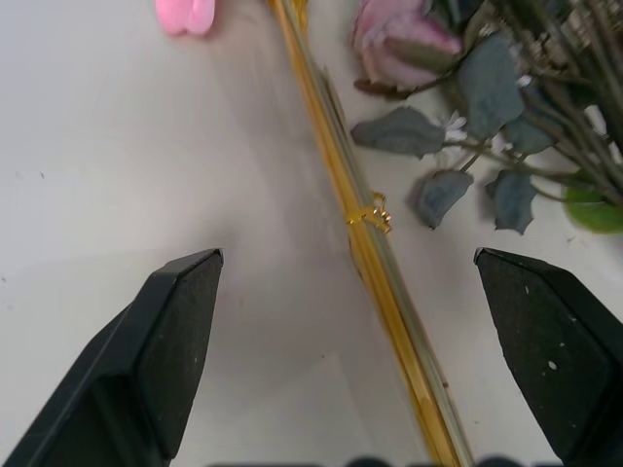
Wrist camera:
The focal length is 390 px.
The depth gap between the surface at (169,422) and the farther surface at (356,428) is 2.2 inches.
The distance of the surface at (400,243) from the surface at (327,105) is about 2.2 inches.
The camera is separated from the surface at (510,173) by 5.2 inches.
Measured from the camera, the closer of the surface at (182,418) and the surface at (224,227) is the surface at (182,418).
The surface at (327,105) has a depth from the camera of 5.1 inches.
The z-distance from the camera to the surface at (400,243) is 5.5 inches.
